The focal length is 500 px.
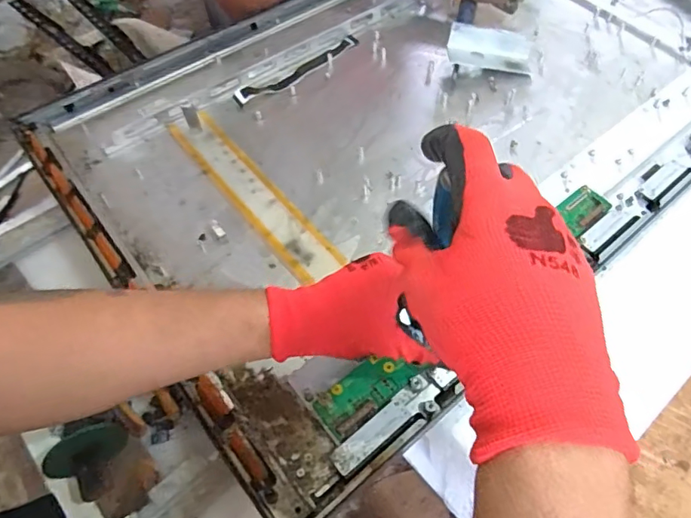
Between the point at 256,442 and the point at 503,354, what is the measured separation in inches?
12.69

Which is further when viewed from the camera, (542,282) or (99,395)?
(99,395)

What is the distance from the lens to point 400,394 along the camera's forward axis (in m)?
0.46

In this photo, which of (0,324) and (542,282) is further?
(0,324)

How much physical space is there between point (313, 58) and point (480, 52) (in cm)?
24.2

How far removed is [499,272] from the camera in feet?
0.67

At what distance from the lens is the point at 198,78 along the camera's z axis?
0.72 meters

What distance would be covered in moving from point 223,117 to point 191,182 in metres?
0.11

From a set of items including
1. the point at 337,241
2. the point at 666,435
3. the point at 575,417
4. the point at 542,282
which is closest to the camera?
the point at 575,417

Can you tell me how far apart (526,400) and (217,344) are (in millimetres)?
246

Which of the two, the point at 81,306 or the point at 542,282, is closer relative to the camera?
the point at 542,282

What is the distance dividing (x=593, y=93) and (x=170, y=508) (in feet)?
2.31

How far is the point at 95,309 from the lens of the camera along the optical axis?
1.147ft

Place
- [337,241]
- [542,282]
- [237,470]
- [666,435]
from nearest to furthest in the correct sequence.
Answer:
1. [542,282]
2. [237,470]
3. [337,241]
4. [666,435]

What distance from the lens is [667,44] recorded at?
71.3 cm

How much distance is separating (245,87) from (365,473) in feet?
1.66

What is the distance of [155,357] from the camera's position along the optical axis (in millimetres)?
357

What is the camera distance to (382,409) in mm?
452

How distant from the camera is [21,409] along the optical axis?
334mm

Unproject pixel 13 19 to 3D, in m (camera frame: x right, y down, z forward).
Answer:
(-0.808, -0.588, 1.287)

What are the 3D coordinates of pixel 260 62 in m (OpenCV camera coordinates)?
(-0.116, -0.274, 0.706)

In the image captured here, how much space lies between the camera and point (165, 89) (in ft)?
2.33

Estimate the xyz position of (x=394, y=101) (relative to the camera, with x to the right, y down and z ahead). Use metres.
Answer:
(0.070, -0.219, 0.688)
